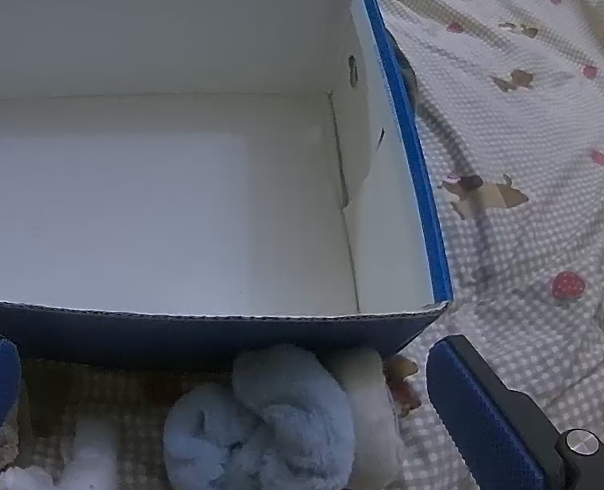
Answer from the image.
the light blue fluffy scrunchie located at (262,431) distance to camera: 20.1 cm
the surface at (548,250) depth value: 33.6 cm
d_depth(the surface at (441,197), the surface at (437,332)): 7.4 cm
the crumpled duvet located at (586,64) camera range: 54.1 cm
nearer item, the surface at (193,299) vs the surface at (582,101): the surface at (193,299)
